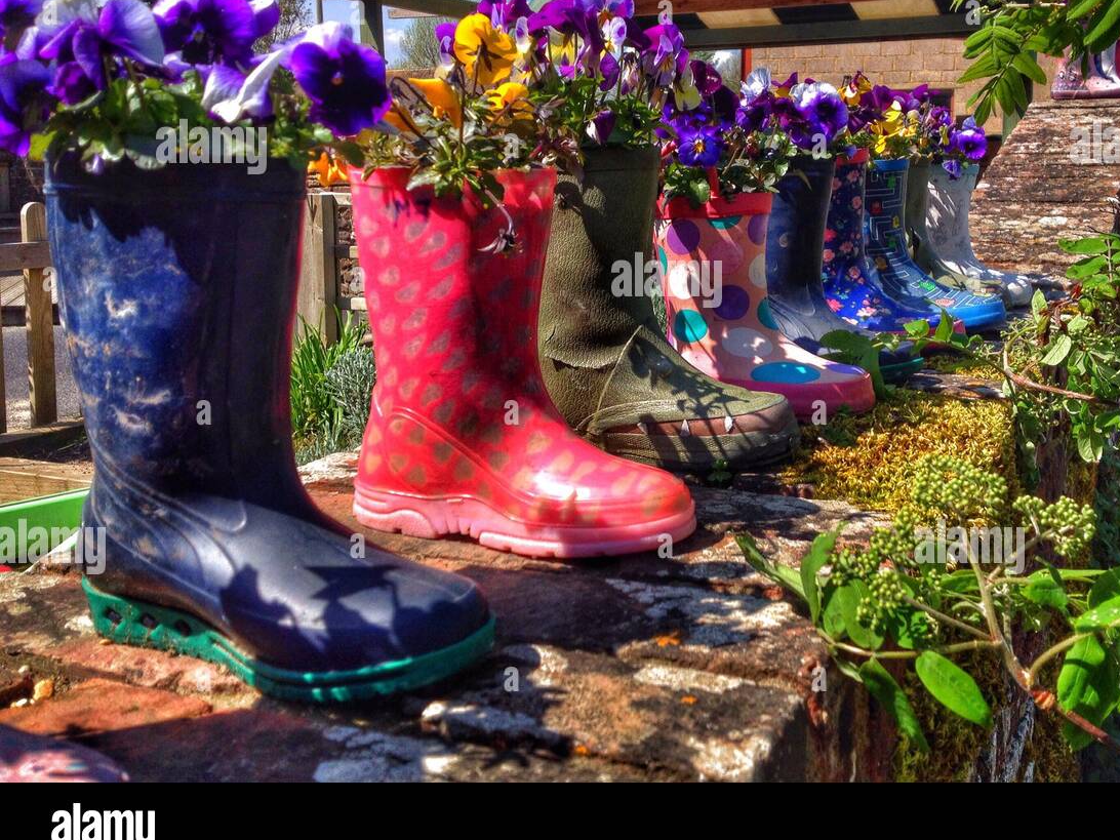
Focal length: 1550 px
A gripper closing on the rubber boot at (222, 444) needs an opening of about 10.3 centimeters.
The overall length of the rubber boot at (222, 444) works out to 26.7 centimeters.
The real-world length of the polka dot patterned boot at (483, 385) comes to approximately 23.3 centimeters.
